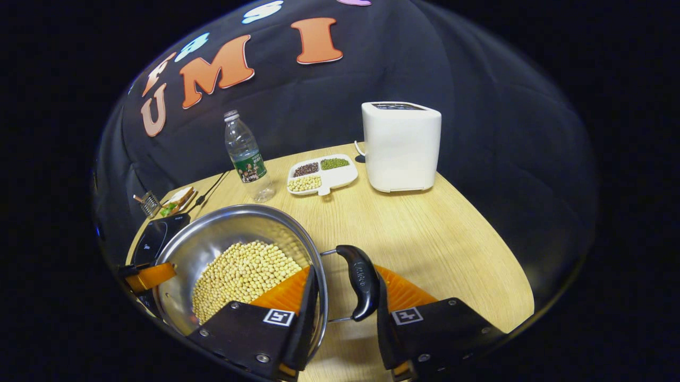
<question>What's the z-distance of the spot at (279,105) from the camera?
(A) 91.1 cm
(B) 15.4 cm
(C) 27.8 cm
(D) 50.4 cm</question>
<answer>(D) 50.4 cm</answer>
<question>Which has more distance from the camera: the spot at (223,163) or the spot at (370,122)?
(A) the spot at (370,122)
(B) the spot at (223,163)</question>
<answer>(B) the spot at (223,163)</answer>
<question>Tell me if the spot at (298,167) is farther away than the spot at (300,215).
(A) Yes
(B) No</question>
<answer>(A) Yes</answer>
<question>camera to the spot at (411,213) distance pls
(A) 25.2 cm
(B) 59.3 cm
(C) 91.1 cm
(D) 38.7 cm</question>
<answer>(A) 25.2 cm</answer>
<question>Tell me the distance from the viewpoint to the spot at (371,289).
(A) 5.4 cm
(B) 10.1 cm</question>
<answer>(B) 10.1 cm</answer>
